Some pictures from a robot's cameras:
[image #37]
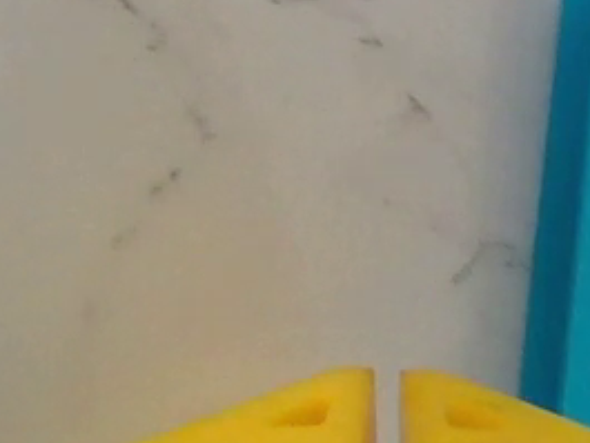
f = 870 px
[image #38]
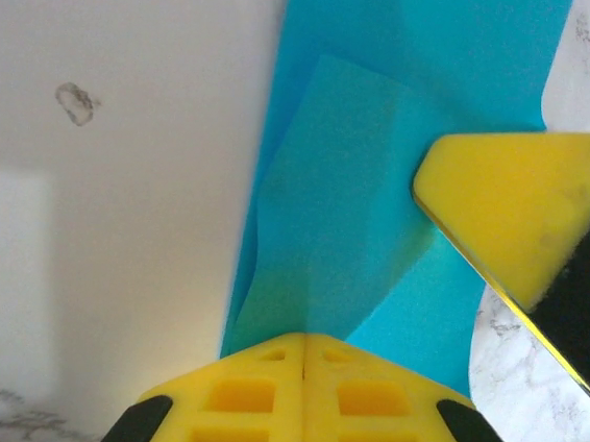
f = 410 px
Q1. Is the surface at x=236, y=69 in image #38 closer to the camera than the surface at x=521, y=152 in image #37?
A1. Yes

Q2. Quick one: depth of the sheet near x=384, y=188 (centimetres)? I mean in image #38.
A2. 9.4 centimeters

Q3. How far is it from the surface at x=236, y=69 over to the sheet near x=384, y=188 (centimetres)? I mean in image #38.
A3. 4.4 centimeters

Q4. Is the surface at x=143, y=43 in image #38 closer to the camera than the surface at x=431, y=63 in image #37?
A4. Yes

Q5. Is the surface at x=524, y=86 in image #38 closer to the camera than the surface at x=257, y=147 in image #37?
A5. No

